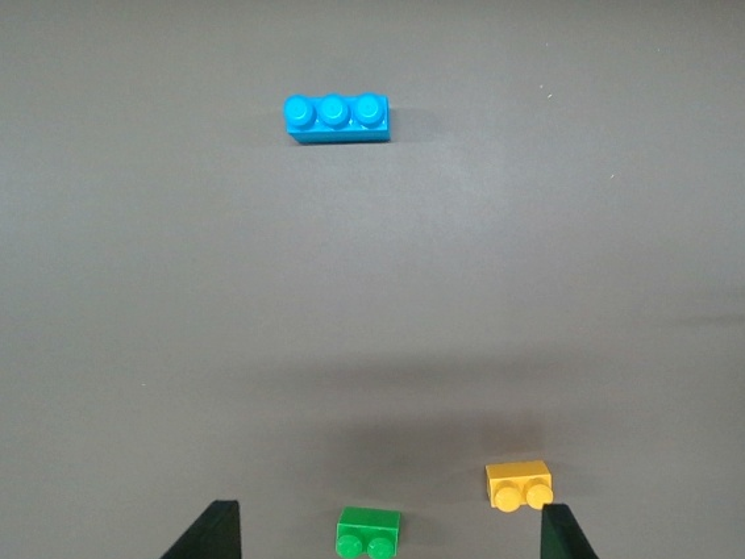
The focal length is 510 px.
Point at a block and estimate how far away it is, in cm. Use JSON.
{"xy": [334, 117], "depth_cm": 46.4}
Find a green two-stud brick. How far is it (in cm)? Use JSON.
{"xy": [363, 529], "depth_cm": 51.9}
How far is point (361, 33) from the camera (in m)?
0.495
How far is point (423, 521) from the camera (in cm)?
55.9
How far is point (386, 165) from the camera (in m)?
0.511
